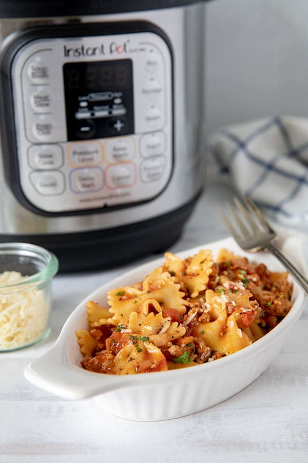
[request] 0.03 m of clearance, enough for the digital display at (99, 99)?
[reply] No
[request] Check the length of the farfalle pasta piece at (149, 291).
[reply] 0.051 m
